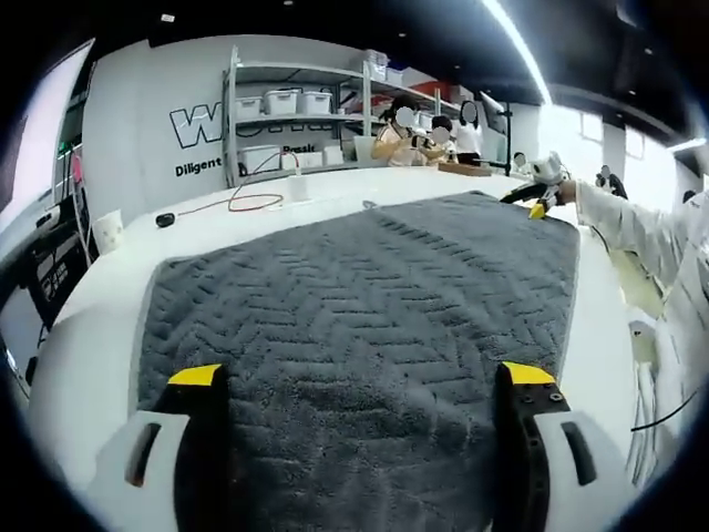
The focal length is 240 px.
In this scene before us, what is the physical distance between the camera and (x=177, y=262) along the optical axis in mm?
229

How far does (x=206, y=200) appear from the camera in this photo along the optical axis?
616 millimetres

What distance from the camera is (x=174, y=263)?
225 millimetres

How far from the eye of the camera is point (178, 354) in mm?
125
